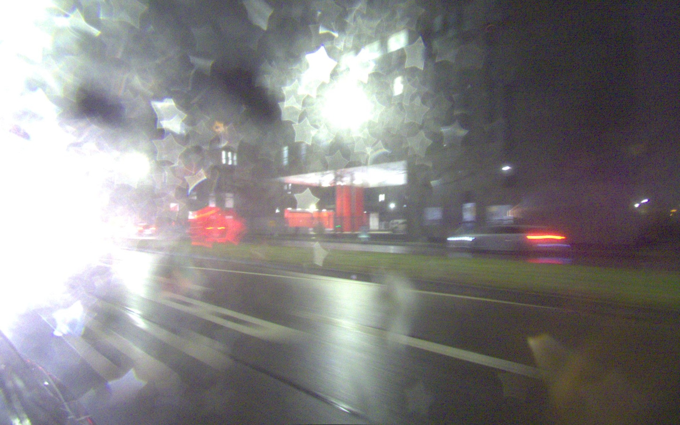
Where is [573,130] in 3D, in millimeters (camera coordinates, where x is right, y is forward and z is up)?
(16404, 24278, 5361)

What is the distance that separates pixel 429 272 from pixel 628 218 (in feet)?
69.6

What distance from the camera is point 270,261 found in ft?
35.9

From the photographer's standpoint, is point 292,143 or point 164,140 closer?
point 292,143

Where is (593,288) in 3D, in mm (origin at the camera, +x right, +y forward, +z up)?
(4713, 6435, -1361)

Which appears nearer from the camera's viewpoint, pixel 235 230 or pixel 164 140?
pixel 235 230

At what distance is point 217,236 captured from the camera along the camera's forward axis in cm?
3520

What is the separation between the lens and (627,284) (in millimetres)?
6781

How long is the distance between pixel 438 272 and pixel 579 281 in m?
2.83

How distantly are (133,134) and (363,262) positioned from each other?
84.0 m

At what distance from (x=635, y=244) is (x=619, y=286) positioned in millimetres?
20322

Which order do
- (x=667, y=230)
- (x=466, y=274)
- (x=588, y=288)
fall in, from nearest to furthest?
(x=588, y=288)
(x=466, y=274)
(x=667, y=230)

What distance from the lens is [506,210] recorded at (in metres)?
27.0

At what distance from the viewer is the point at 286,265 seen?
33.5ft

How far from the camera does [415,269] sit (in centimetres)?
918

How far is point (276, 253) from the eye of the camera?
1410 cm

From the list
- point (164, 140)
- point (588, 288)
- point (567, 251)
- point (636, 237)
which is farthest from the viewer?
point (164, 140)

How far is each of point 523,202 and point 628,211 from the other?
6025 mm

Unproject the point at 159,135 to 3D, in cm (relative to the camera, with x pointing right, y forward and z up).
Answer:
(-3444, 6958, 1456)

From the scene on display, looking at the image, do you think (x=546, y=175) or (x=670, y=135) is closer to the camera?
(x=670, y=135)

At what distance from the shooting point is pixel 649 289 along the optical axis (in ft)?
21.1

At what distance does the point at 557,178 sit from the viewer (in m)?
24.8

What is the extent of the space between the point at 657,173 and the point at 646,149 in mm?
1748
